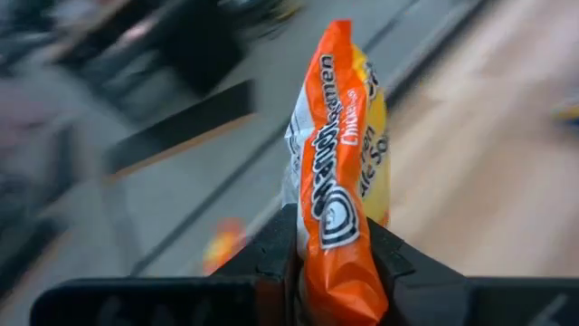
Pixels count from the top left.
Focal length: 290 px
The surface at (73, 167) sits 2.7 meters from the camera.
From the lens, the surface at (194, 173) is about 1.9 meters away.
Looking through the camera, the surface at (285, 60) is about 2.2 meters away.
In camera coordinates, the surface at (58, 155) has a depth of 3.0 meters.
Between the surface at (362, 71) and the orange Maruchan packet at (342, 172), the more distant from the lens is the surface at (362, 71).
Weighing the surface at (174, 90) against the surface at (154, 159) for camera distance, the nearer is the surface at (154, 159).
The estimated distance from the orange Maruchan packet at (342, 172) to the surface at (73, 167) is 3.3 meters.
